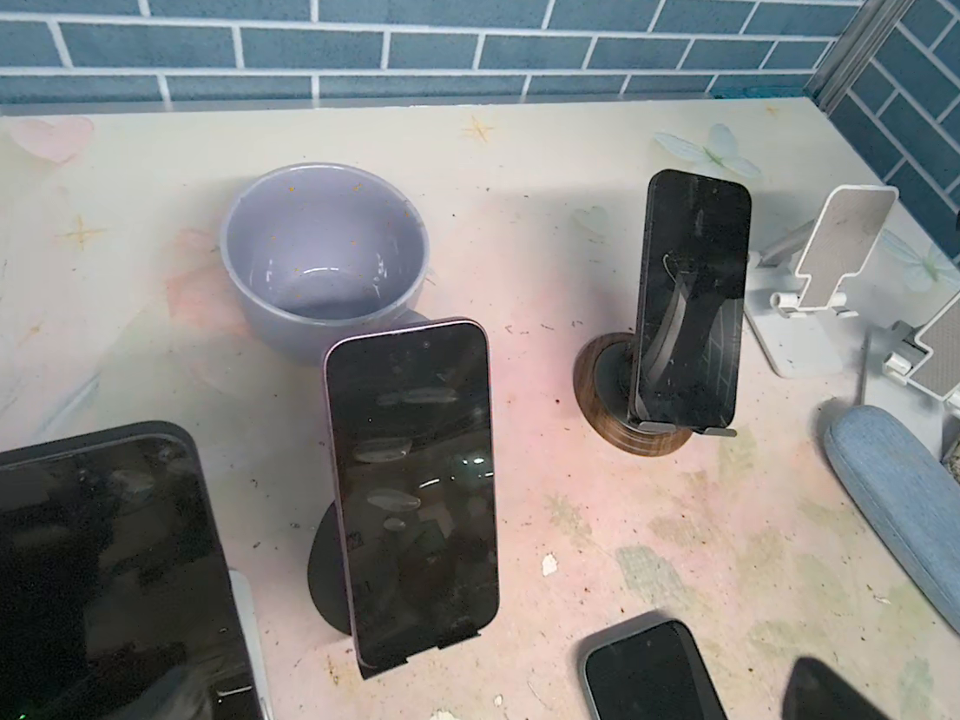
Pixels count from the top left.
fingertips to the black round phone stand located at 325,570: 24.8 cm.
